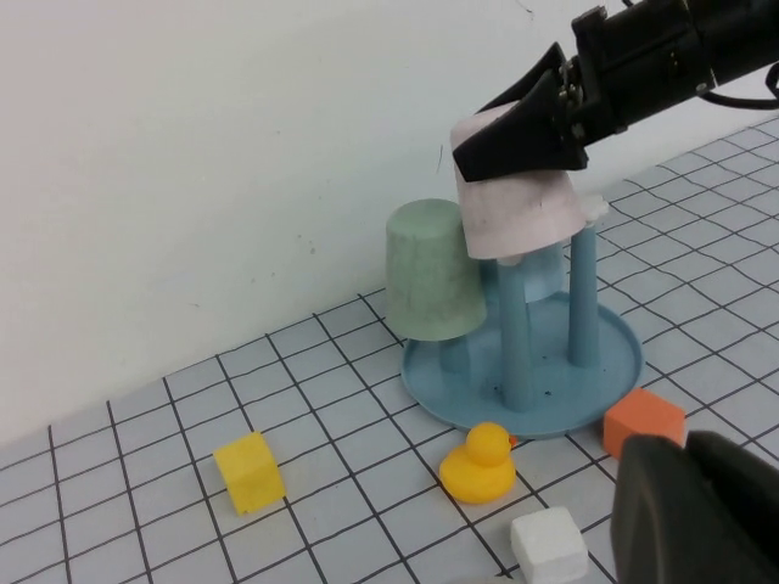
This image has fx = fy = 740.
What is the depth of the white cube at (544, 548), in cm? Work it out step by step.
Actual span ≈ 3.9 cm
Edge pixels: (517, 558), (582, 536)
Span in pixels = √((582 − 517)² + (558 − 536)²) = 69 px
Distance = focal length × actual span / span in pixels = 740 × 3.9 / 69 = 41.8 cm
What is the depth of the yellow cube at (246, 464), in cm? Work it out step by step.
Actual span ≈ 4.8 cm
Edge pixels: (237, 440), (263, 505)
Span in pixels = √((263 − 237)² + (505 − 440)²) = 70 px
Distance = focal length × actual span / span in pixels = 740 × 4.8 / 70 = 50.7 cm
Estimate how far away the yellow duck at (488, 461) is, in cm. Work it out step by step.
Actual span ≈ 5.5 cm
Edge pixels: (454, 498), (512, 437)
Span in pixels = √((512 − 454)² + (498 − 437)²) = 84 px
Distance = focal length × actual span / span in pixels = 740 × 5.5 / 84 = 48.5 cm
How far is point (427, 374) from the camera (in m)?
0.608
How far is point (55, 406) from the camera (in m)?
0.627
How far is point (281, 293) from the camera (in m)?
0.689
